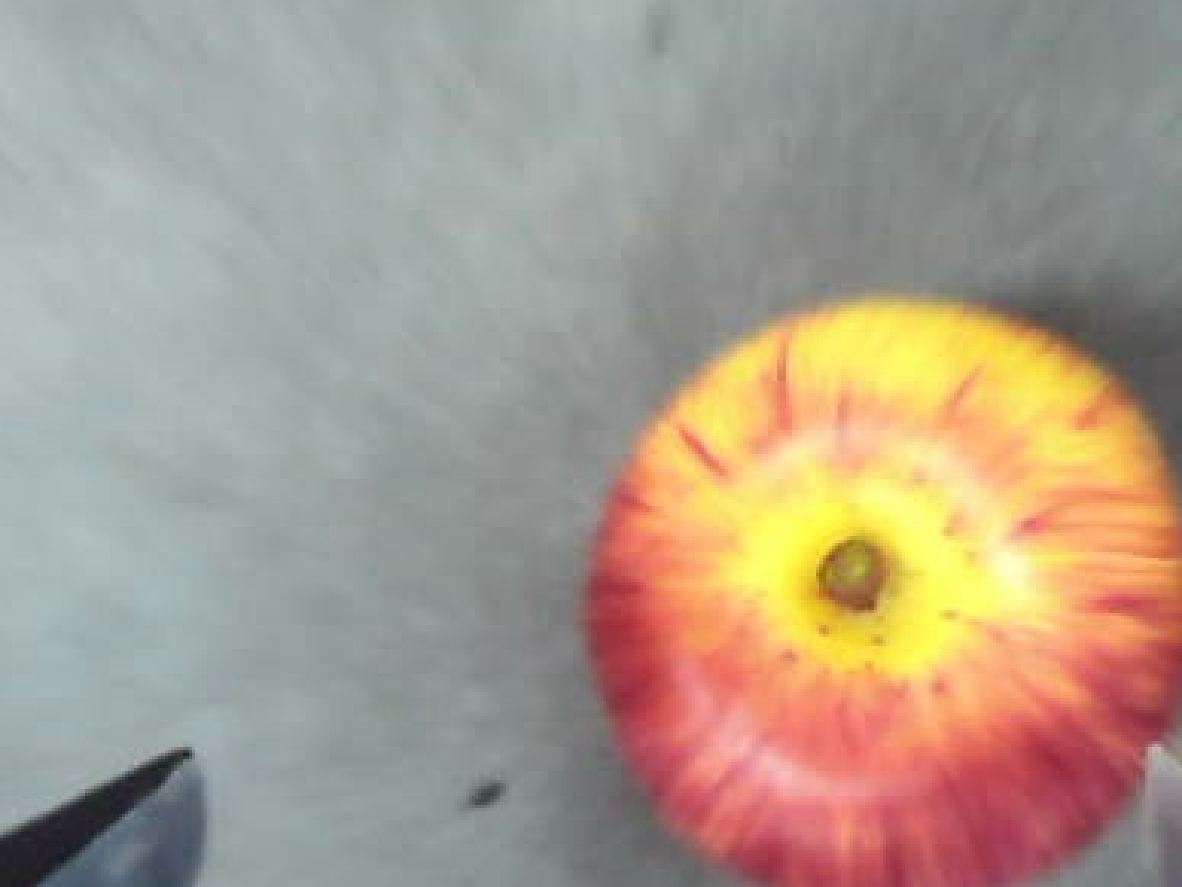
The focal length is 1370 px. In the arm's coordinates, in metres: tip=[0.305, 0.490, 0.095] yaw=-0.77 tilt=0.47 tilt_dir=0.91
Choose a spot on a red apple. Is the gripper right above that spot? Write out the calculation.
Red apple: pixel (891, 595)
Where the gripper would land: (699, 776)
Error right in the image ≈ 0.020 m
Error up in the image ≈ 0.019 m
Image right, in the arm's axes = (cos(yaw), sin(yaw)) = (cos(-0.77), sin(-0.77)) = (0.718, -0.696)
Image up, in the arm's axes = (-sin(yaw), cos(yaw)) = (0.696, 0.718)
Move = error right · image right + error up · image up = 0.020 · (0.718, -0.696) + 0.019 · (0.696, 0.718) = (0.028, 0.000) m
Target = tip + move = (0.305, 0.490) + (0.028, 0.000) = (0.333, 0.490) m
Length of the move = √(0.028² + 0.000²) = 0.028 m
Lined up (within 0.02 m)? 0.028 ≥ 0.02, so no
